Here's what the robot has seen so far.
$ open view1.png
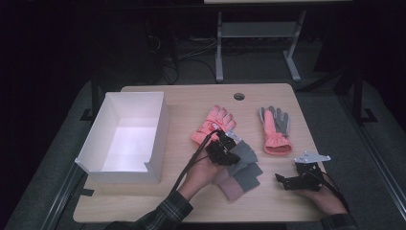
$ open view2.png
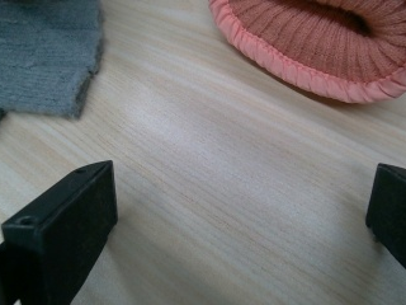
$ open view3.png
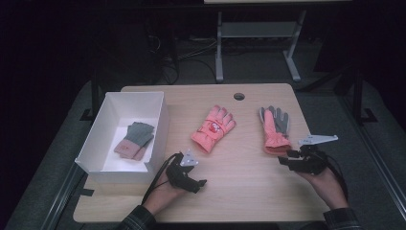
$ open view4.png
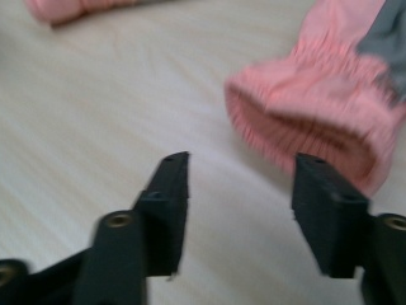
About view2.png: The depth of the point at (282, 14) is 4 in.
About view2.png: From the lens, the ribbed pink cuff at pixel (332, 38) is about 4 in away.
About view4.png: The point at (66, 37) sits 10 in from the camera.
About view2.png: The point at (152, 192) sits 4 in from the camera.
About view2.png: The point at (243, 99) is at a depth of 5 in.
